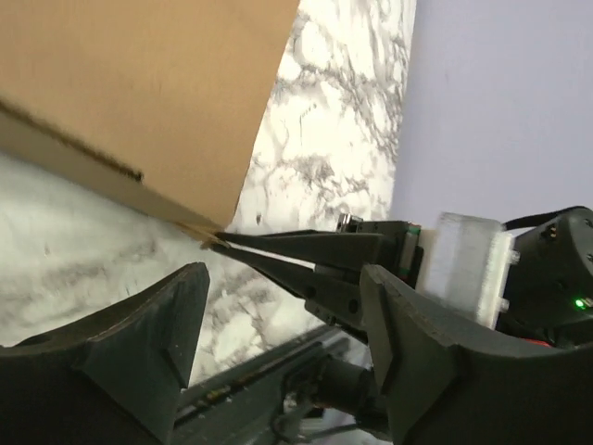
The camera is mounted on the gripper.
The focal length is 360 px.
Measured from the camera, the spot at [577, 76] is 626 mm away.
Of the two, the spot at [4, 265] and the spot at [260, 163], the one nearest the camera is the spot at [4, 265].
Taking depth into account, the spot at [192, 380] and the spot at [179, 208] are 181 mm apart.
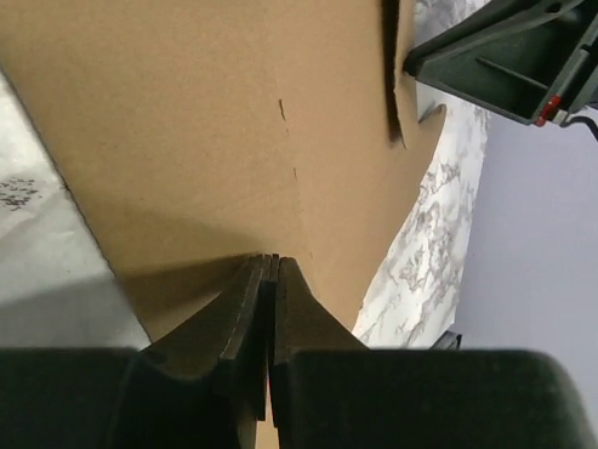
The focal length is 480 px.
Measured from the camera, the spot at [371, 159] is 275 mm away.
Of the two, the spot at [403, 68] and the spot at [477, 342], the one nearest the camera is the spot at [403, 68].
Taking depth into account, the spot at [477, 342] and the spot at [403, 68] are 546 mm apart.
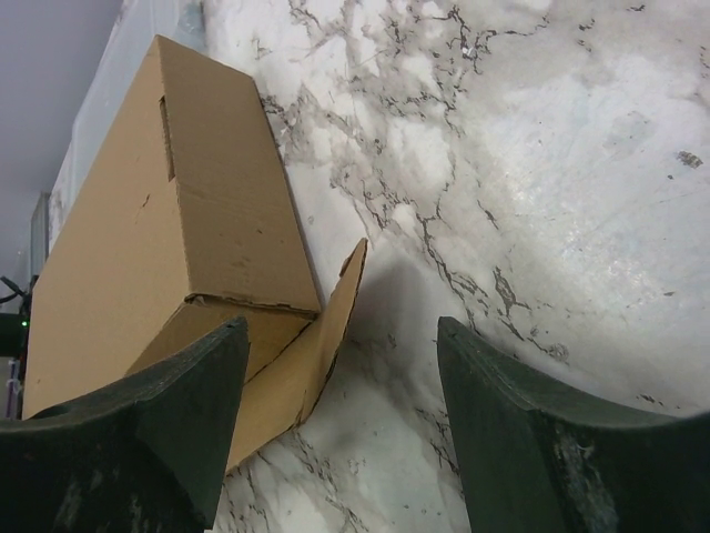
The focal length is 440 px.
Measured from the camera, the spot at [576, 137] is 133 mm away.
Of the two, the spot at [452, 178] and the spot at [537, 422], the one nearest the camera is the spot at [537, 422].
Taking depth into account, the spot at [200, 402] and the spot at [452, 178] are 115 mm apart.
